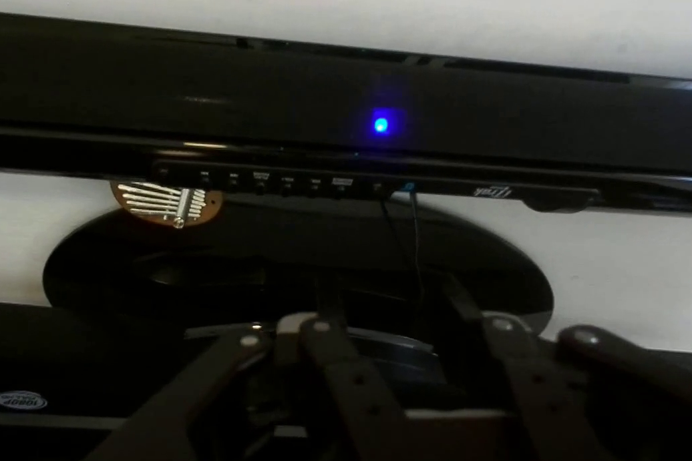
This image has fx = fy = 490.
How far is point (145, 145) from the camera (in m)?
0.22
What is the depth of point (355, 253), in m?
0.38
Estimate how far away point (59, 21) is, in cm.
23.9
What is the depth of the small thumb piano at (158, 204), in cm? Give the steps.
True size ≈ 6.3 cm
Opposite edges: (117, 199), (217, 212)
Apparent size = √((217 - 117)² + (212 - 199)²) = 101 px
Distance = focal length × true size / apparent size = 490 × 6.3 / 101 = 30.6 cm
